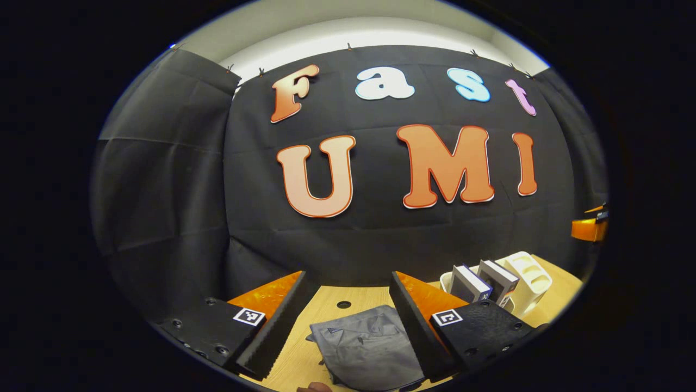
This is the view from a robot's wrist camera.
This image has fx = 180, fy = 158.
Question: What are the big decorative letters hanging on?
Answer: A black curtain

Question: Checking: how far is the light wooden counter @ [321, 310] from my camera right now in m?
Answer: 0.55

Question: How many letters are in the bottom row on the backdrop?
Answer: There are three letters in the bottom row.

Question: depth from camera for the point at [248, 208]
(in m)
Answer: 0.68

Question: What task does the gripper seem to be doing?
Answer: Handling or folding grey cloth

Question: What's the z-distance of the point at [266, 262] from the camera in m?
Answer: 0.74

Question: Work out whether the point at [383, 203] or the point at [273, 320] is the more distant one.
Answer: point at [383, 203]

